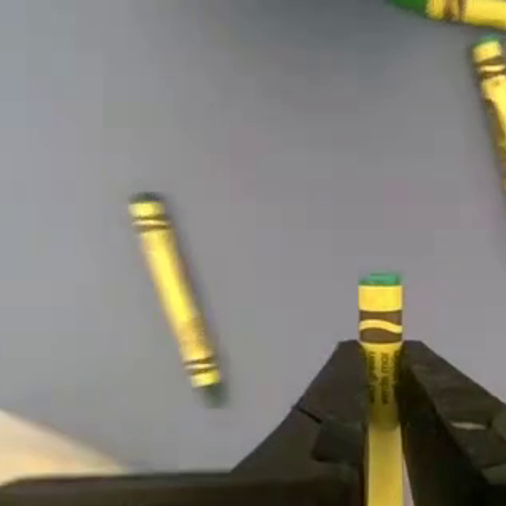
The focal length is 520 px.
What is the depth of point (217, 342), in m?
0.214
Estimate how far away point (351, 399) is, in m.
0.078
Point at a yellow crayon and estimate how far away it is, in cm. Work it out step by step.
Pixel: (152, 224)
Edges: (142, 195), (207, 385)
Apparent size = √((207 − 142)² + (385 − 195)²) = 201 px
True size ≈ 7.9 cm
Depth = focal length × true size ÷ apparent size = 520 × 7.9 ÷ 201 = 20.4 cm
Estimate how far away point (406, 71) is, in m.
0.184
